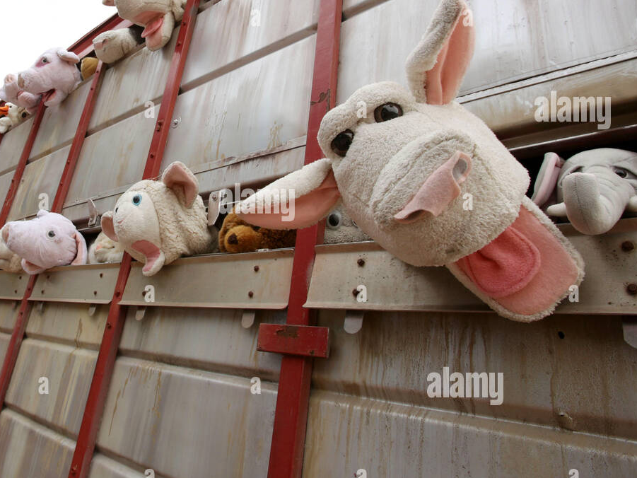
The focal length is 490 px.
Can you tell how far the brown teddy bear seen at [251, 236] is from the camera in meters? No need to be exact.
1.4
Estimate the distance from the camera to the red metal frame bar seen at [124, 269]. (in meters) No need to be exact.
1.8
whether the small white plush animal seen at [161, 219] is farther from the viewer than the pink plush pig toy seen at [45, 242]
no
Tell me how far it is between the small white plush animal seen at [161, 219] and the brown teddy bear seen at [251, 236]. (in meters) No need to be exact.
0.3
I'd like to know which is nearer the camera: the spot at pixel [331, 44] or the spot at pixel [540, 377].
spot at pixel [540, 377]
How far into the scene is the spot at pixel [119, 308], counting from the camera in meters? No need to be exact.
1.7
